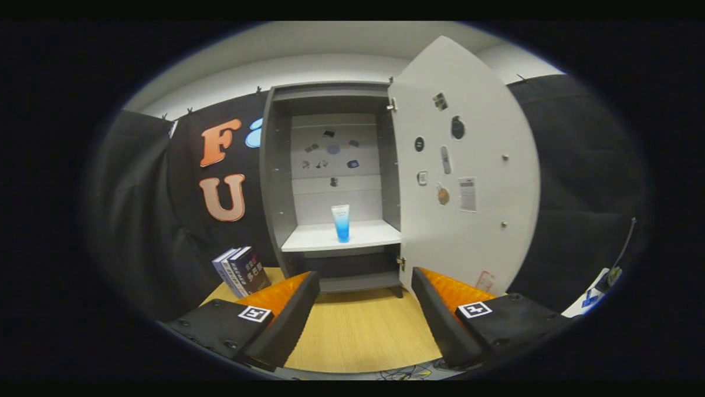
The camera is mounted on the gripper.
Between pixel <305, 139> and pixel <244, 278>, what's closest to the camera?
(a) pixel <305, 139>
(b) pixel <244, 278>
(b)
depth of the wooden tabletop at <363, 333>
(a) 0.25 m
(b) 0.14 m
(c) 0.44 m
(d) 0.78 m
(c)
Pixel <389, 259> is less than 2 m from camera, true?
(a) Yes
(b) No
(a)
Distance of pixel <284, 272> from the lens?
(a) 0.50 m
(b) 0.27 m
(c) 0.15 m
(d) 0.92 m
(a)
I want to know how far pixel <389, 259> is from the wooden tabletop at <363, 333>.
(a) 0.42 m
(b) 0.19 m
(a)
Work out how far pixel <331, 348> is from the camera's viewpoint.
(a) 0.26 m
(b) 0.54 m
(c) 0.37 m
(c)
